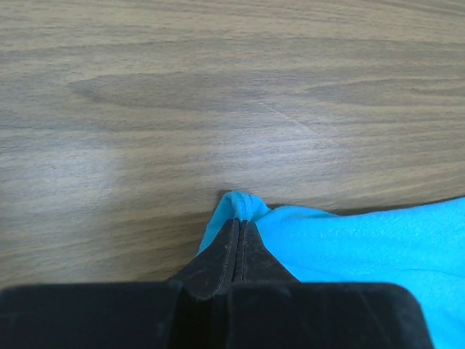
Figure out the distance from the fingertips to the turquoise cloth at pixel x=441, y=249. 14.3 cm from the fingertips.
